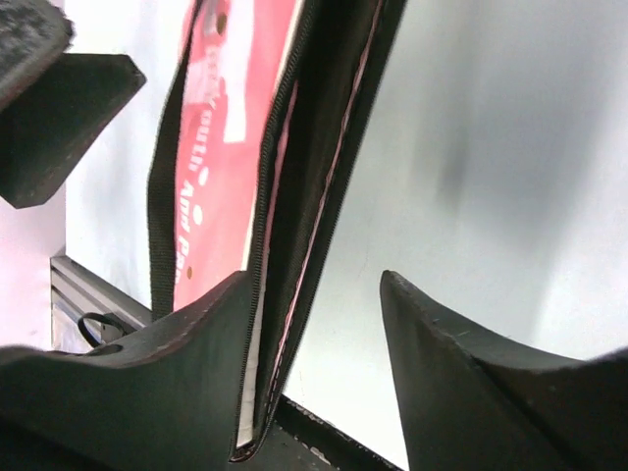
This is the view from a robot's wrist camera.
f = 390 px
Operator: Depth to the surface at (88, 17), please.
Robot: 423 millimeters
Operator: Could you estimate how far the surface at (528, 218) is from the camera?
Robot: 149 millimeters
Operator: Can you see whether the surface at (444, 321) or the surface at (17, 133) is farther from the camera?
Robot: The surface at (17, 133)
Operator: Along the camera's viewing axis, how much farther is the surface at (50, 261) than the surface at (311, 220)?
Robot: 357 millimeters
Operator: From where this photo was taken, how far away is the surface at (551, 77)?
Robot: 141 millimeters
